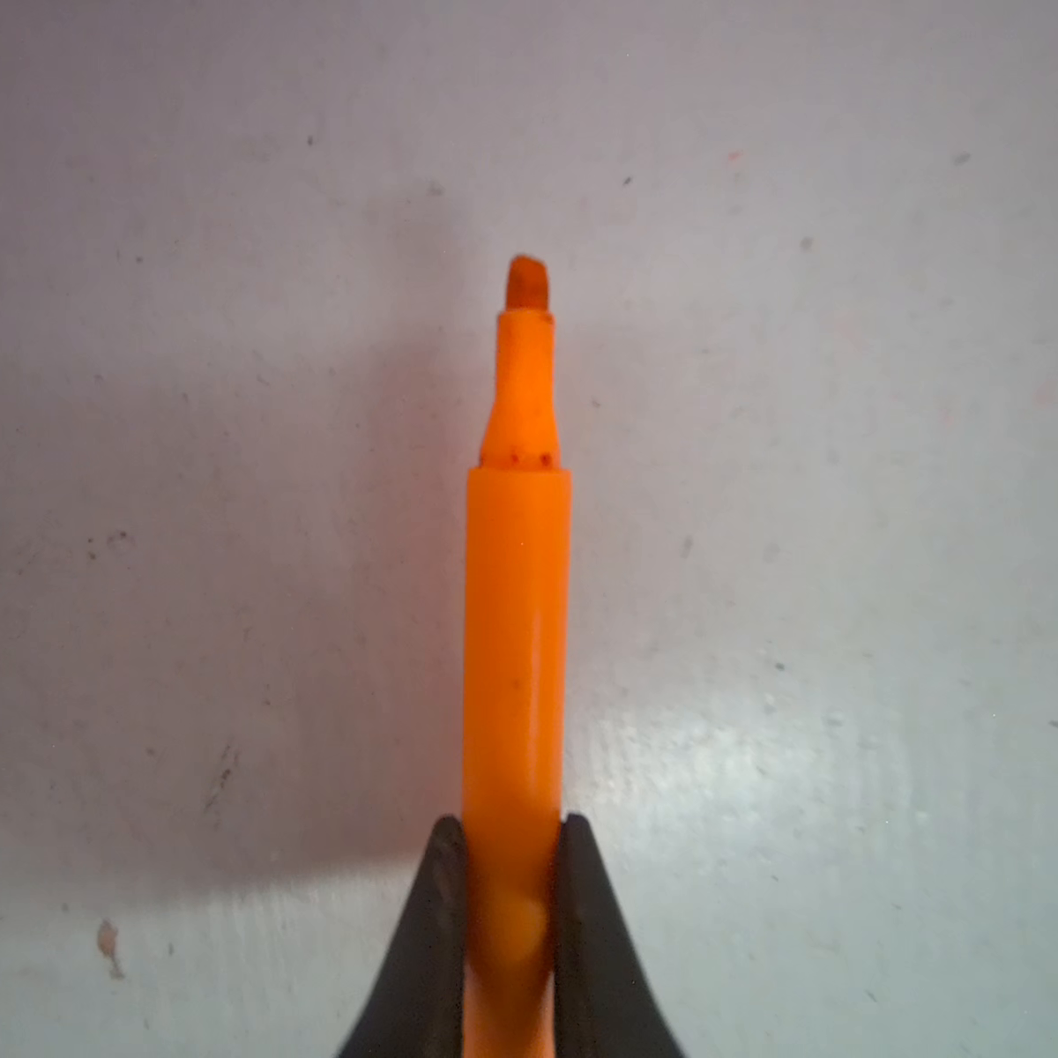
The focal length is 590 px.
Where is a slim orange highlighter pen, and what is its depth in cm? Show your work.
Pixel: (516, 487)
Edge pixels: (464, 656), (564, 658)
Size in the image = sqrt((564 - 464)^2 + (658 - 656)^2) = 100 px
Real size ≈ 1.4 cm
Distance = focal length * real size / size in the image = 590 * 1.4 / 100 = 8.3 cm
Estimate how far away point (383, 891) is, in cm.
11.4
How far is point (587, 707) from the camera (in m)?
0.115
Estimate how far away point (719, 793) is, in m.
0.120
